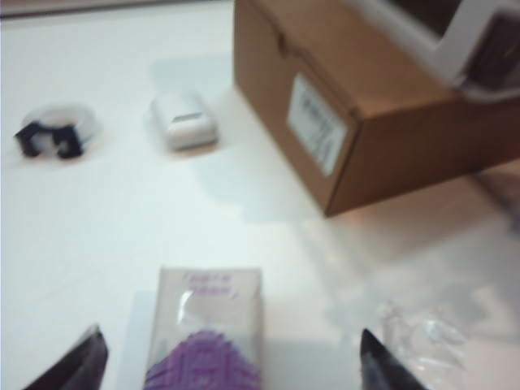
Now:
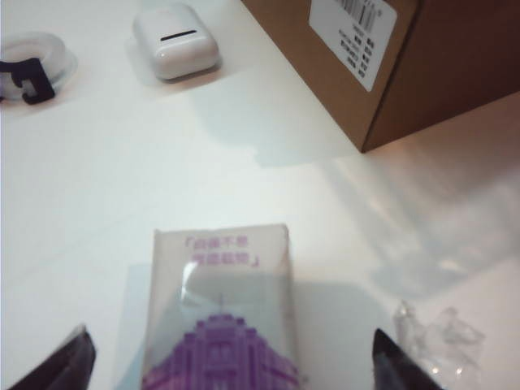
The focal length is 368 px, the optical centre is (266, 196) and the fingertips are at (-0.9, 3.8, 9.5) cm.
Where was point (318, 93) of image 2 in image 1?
[294, 169]
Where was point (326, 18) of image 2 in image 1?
[300, 120]
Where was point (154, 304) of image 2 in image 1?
[158, 319]
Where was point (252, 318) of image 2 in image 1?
[229, 334]
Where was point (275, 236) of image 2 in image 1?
[251, 276]
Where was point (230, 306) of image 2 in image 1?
[214, 324]
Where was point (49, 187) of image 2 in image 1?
[74, 226]
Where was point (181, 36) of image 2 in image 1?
[189, 117]
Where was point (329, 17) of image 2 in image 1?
[302, 120]
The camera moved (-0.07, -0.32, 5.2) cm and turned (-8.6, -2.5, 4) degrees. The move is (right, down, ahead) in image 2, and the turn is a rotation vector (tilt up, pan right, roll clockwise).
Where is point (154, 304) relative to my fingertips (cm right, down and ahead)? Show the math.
In image 1: (158, 319)
Lens distortion: small
Corrected for the turn = (158, 319) rotated by (8.6, 2.5, -4) degrees = (186, 265)
Parallax in y = 265 - 304 = -39 px
Pixels from centre = 265 - 196 = 69 px
Depth = (focal length * move down - pixels from centre * move ahead) / parallax = (368 * (-0.32) - 69 * 5.2) / (-39) = (-117.76 - 358.8) / (-39) = -476.56 / (-39) = 12.2 cm
Right of the camera = (x - centre x) * depth / focal length = (154 - 266) * 12.2 / 368 = -3.7 cm
Down from the camera = (y - centre y) * depth / focal length = (304 - 196) * 12.2 / 368 = 3.6 cm
From the fingertips = (right, down, depth) - fingertips = (-3.7, 3.6, 12.2) - (-0.9, 3.8, 9.5) = (-2.8, -0.2, 2.7) cm
Would closing now pinch that exact spot? no
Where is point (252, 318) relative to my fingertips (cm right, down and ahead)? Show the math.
In image 1: (229, 334)
Lens distortion: small
Corrected for the turn = (229, 334) rotated by (8.6, 2.5, -4) degrees = (254, 275)
Parallax in y = 275 - 318 = -43 px
Pixels from centre = 275 - 196 = 79 px
Depth = (focal length * move down - pixels from centre * move ahead) / parallax = (368 * (-0.32) - 79 * 5.2) / (-43) = (-117.76 - 410.8) / (-43) = -528.56 / (-43) = 12.3 cm
Right of the camera = (x - centre x) * depth / focal length = (252 - 266) * 12.3 / 368 = -0.5 cm
Down from the camera = (y - centre y) * depth / focal length = (318 - 196) * 12.3 / 368 = 4.1 cm
From the fingertips = (right, down, depth) - fingertips = (-0.5, 4.1, 12.3) - (-0.9, 3.8, 9.5) = (0.4, 0.3, 2.8) cm
Would closing now pinch that exact spot? no
